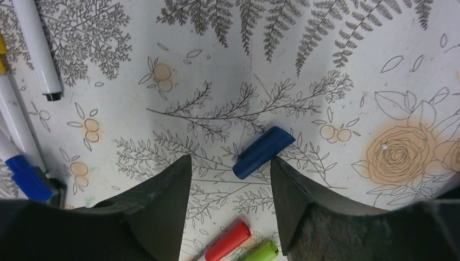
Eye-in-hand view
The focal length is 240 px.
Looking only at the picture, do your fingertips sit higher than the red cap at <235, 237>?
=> Yes.
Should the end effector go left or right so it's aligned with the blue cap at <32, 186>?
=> Left.
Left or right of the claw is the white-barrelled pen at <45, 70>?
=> Left.
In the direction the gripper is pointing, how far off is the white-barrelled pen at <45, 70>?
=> Approximately 3.0 centimeters.
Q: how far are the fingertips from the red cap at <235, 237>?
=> Approximately 5.8 centimeters.
